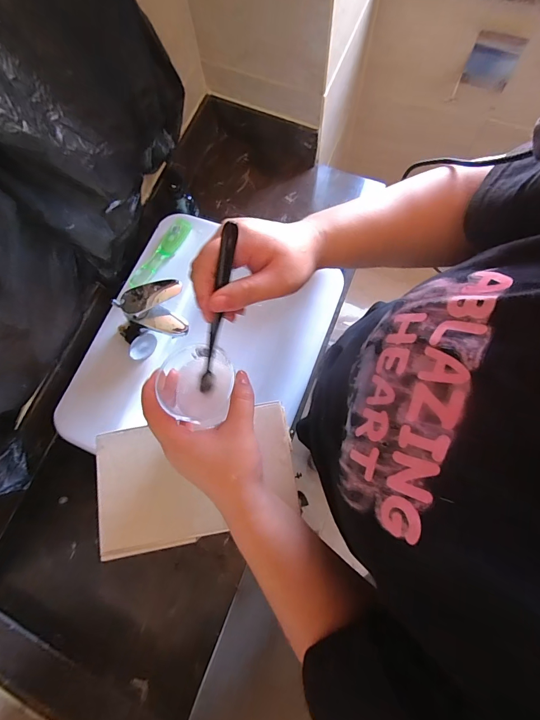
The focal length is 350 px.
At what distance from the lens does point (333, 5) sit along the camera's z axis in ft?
2.033

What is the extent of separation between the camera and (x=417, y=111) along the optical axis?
112.1 cm

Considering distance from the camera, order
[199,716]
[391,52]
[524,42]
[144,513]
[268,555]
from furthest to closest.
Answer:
1. [391,52]
2. [524,42]
3. [199,716]
4. [144,513]
5. [268,555]

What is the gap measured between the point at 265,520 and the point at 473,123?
1372mm

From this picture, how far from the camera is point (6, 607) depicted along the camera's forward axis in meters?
0.673

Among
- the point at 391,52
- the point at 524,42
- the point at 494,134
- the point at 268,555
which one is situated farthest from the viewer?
the point at 494,134

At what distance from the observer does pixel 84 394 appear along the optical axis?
70.0 cm

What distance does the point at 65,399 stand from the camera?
0.696 metres

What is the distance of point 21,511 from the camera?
27.73 inches

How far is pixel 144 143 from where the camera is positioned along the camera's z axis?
2.304ft

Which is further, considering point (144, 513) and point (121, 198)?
point (121, 198)

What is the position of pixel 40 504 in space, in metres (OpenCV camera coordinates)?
(-0.466, 0.293, 0.717)

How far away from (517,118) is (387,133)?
386mm

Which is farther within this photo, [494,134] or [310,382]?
[494,134]

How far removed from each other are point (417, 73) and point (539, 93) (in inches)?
13.78

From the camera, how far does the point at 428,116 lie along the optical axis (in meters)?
1.126

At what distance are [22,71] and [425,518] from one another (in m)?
0.629

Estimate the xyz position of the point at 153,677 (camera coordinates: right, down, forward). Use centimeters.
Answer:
(-21.5, 58.9, 65.3)

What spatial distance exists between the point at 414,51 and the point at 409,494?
1.287 m

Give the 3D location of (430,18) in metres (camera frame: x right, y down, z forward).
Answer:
(0.430, -0.915, 0.917)

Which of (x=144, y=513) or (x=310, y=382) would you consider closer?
(x=144, y=513)

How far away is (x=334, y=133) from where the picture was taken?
4.031ft

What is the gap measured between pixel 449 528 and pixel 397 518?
0.030m
